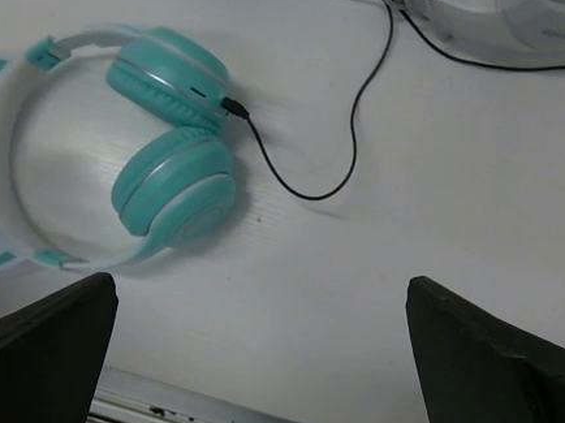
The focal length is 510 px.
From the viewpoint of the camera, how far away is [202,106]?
13.08 inches

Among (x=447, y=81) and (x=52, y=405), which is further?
(x=447, y=81)

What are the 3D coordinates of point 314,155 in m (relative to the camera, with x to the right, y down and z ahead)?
(0.024, -0.042, 0.385)

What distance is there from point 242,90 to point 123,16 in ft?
0.382

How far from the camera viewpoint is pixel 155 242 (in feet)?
1.100

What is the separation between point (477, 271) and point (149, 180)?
23.7 cm

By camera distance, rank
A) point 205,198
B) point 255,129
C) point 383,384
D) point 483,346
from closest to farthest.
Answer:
point 483,346
point 205,198
point 383,384
point 255,129

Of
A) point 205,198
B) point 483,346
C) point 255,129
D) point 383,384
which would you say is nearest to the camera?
point 483,346

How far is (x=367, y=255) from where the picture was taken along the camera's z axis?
0.375 meters

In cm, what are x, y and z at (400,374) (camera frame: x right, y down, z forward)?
(8.5, 11.7, 36.5)

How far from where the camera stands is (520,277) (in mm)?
366

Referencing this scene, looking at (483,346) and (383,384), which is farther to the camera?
(383,384)

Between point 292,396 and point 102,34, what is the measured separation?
0.304 metres

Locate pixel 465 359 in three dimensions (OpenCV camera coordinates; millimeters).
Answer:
(37, 30, 102)

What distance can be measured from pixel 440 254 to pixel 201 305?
0.591ft

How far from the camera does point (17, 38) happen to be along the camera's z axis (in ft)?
1.356

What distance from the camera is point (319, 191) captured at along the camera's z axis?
0.382 m

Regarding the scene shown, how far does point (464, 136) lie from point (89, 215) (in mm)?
290

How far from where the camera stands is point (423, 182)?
37.7cm

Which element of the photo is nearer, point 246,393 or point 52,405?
point 52,405

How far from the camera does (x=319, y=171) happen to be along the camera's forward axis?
1.260ft

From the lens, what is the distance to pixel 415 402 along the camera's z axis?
36.2cm

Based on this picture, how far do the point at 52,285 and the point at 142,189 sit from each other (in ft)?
0.449
